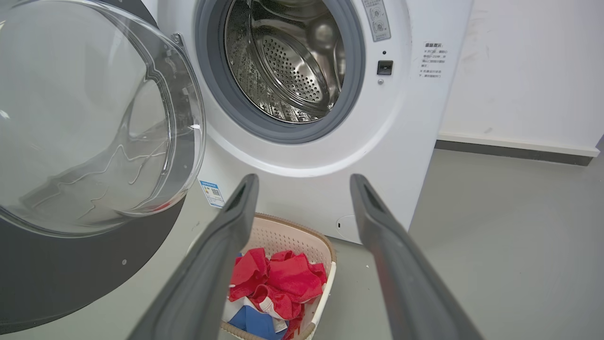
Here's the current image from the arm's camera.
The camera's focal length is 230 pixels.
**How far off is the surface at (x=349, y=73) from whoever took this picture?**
38.7 cm.

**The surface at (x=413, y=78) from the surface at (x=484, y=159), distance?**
81.1 cm.

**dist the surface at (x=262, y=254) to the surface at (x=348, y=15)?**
50.9 cm.

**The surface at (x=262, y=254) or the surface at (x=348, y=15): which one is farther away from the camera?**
The surface at (x=262, y=254).

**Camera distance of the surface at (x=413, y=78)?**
34.2 cm.

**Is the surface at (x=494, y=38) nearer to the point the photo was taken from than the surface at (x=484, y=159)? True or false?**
True.

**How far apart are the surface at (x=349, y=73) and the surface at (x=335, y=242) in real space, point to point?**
47.0 cm.

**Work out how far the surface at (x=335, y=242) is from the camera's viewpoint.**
67.4 cm.

